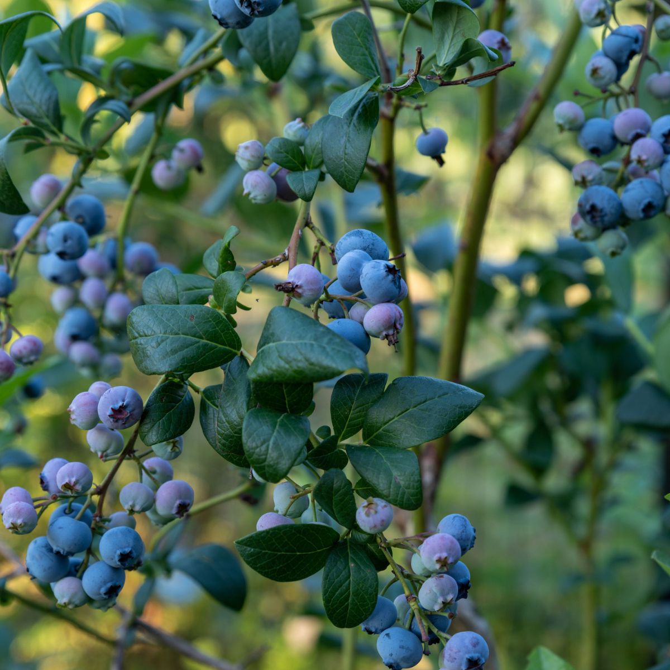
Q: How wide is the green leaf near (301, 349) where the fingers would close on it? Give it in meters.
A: 0.017 meters.
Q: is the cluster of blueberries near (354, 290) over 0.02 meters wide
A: Yes.
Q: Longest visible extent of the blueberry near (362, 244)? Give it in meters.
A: 0.015 meters.
